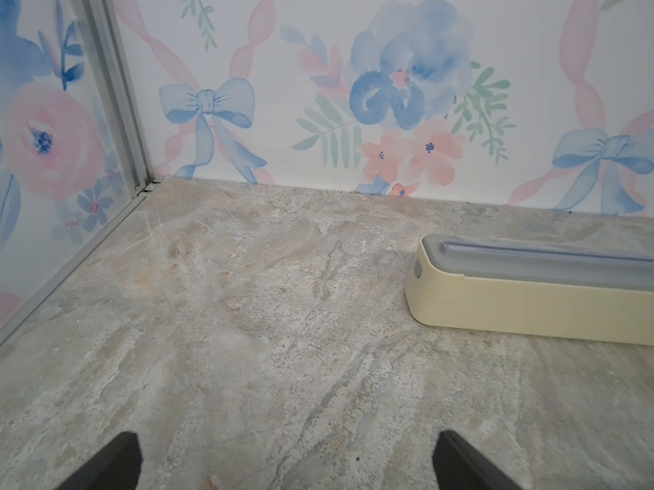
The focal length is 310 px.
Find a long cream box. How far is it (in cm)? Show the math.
Location: (505, 290)
Endpoints: (569, 338), (576, 250)
Apparent size = sqrt((576 - 569)**2 + (338 - 250)**2) = 88 px
True size ~ 7.0 cm
Depth = focal length * true size / apparent size = 310 * 7.0 / 88 = 24.7 cm
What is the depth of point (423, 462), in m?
0.19
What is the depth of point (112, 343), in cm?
25.6
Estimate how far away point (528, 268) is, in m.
0.24
